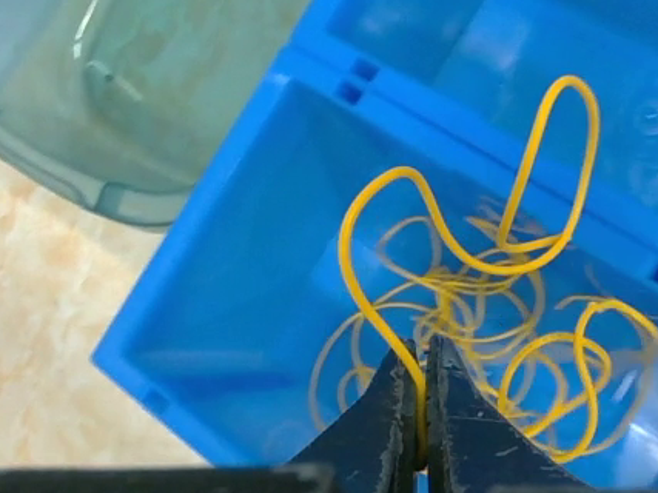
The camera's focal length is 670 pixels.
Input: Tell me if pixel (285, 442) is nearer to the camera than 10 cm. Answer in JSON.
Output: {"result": false}
